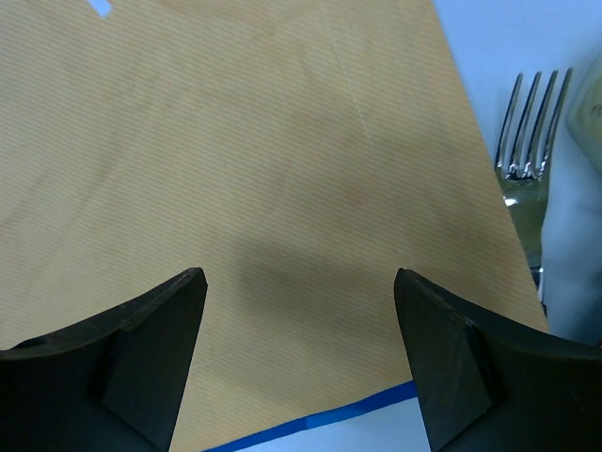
From where the picture was taken, the fork at (523, 188) is about 16.8 cm away.
From where the picture was taken, the spot at pixel (179, 293) is about 11.9 cm away.
From where the picture was taken, the spot at pixel (163, 229) is about 18.8 cm away.
From where the picture was taken, the spot at pixel (518, 436) is about 6.6 cm away.
From where the picture was taken, the spot at pixel (230, 170) is about 18.1 cm away.
From where the picture was taken, the spot at pixel (508, 150) is about 16.7 cm away.
The distance from the camera to the spot at pixel (81, 35) comes out to 18.1 cm.
